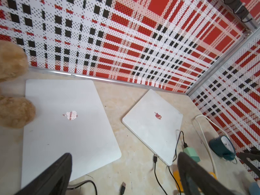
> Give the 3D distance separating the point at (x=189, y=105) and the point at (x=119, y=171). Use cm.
Roughly 59.4 centimeters.
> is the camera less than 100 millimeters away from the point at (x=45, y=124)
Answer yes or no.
no
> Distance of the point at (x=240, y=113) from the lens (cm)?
About 64.4 centimeters.
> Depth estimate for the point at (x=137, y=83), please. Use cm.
Roughly 65.6 centimeters.
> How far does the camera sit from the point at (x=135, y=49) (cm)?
50.0 centimeters, roughly.
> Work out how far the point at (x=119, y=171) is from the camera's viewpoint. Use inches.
11.5 inches.
